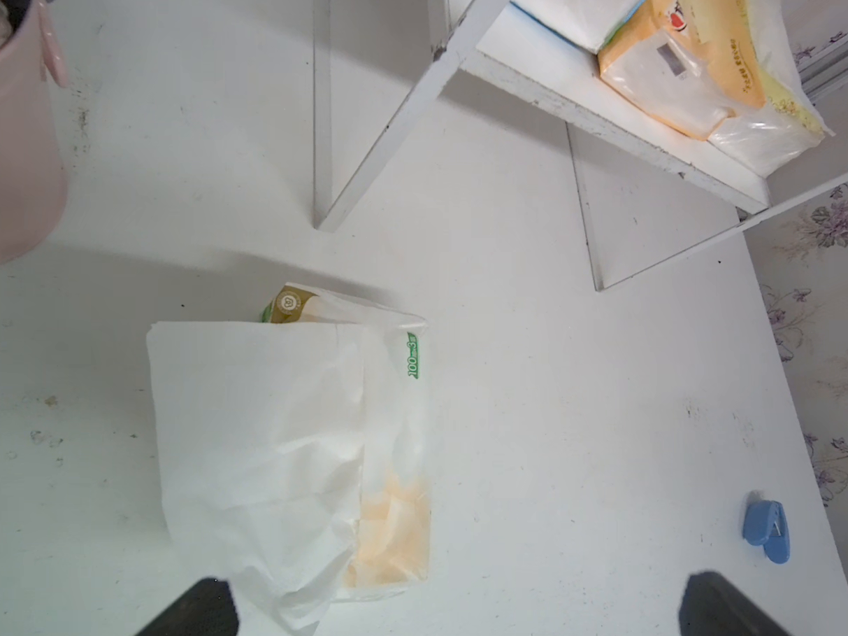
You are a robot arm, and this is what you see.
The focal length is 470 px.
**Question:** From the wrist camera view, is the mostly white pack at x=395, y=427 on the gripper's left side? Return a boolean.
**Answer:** True

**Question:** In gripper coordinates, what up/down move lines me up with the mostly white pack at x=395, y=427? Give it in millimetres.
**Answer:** 70 millimetres down

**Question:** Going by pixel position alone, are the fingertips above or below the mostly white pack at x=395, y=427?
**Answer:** Below

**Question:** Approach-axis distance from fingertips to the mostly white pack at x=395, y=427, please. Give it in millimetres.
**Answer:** 141 millimetres

